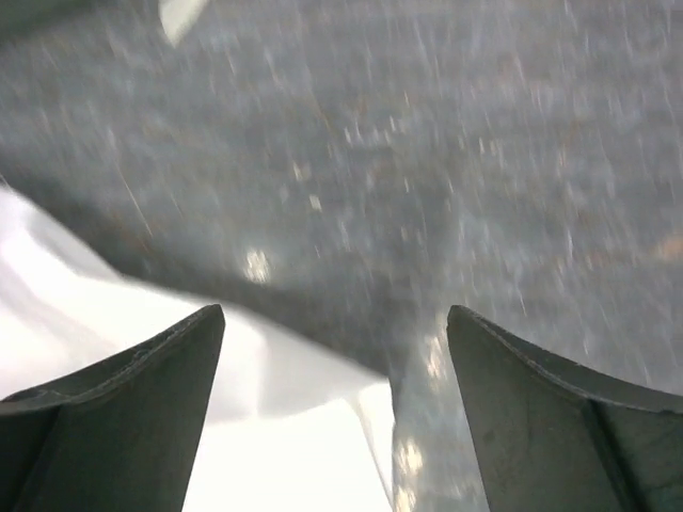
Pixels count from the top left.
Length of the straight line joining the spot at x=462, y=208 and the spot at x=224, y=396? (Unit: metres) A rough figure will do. 0.20
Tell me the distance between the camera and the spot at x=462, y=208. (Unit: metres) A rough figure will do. 0.28
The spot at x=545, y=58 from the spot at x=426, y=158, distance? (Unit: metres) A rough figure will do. 0.10
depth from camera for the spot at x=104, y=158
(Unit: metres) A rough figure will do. 0.31
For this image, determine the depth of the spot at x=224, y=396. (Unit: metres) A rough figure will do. 0.27
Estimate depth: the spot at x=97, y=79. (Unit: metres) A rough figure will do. 0.31
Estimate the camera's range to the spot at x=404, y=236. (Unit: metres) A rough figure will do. 0.28
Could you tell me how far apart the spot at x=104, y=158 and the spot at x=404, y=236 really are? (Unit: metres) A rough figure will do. 0.23
